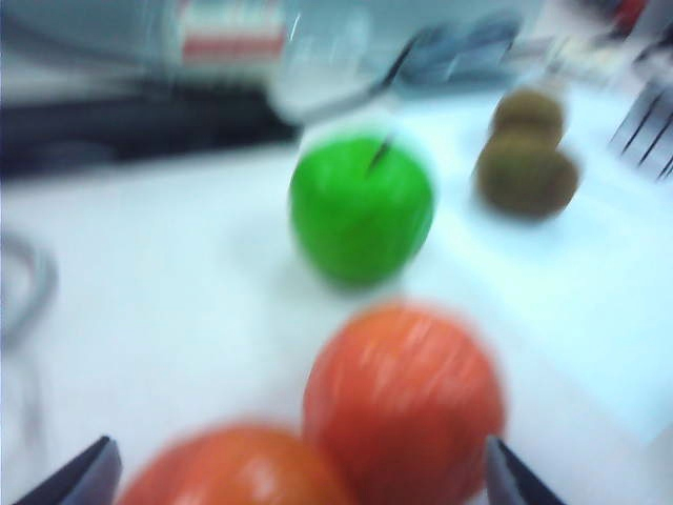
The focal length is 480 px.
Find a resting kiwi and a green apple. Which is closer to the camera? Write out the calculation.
Resting kiwi: at (529, 179), depth ≈ 31.5 cm
Green apple: at (361, 189), depth ≈ 22.9 cm
Compare the depths: 22.9 < 31.5
Closer: green apple
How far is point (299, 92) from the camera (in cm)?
44.2
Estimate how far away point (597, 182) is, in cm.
39.7
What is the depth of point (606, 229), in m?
0.35
